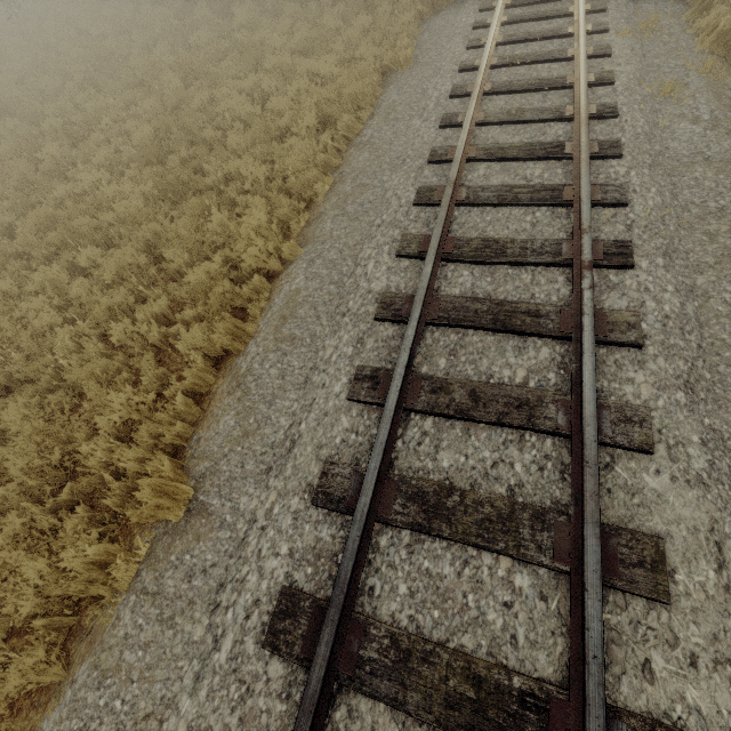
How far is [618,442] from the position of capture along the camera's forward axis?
283 cm

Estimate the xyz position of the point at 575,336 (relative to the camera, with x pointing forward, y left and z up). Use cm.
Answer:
(336, -193, 27)

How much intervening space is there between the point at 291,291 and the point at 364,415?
7.08 ft

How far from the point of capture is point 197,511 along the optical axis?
11.1 ft

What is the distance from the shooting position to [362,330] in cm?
397

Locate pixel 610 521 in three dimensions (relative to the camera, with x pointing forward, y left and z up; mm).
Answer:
(2607, -1748, -1112)

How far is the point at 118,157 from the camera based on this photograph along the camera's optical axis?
8.41 m

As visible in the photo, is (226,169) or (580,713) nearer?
(580,713)

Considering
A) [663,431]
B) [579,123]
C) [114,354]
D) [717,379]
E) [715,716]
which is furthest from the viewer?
[114,354]

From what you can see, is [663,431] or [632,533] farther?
[663,431]

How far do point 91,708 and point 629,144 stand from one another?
26.3ft

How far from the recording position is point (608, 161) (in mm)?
4691

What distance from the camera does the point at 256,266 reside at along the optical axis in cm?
550

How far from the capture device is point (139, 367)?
5.00 m

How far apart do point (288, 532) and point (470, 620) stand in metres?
1.48

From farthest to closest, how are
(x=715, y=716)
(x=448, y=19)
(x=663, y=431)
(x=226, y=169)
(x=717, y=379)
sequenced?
(x=448, y=19)
(x=226, y=169)
(x=717, y=379)
(x=663, y=431)
(x=715, y=716)

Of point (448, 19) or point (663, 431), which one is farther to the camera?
point (448, 19)

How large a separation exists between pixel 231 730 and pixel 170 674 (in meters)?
0.69

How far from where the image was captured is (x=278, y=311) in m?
4.62

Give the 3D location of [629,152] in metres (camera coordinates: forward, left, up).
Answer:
(4.69, -3.39, 2.73)

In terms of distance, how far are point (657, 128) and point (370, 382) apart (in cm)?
549

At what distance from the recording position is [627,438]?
9.29 ft

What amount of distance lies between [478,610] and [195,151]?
9614mm
